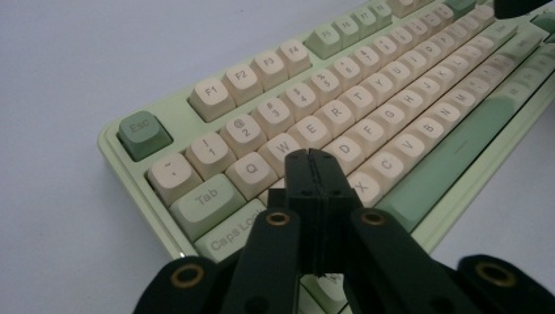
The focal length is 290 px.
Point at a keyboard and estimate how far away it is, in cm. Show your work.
Pixel: (407, 88)
Edge pixels: (98, 140), (536, 118)
Size in pixels = √((536 − 98)² + (140 − 118)²) = 439 px
Real size ≈ 25.0 cm
Depth = focal length × real size / size in pixels = 290 × 25.0 / 439 = 16.5 cm
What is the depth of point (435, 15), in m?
0.211
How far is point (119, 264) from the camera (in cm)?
13.1
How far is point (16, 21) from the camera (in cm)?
22.4
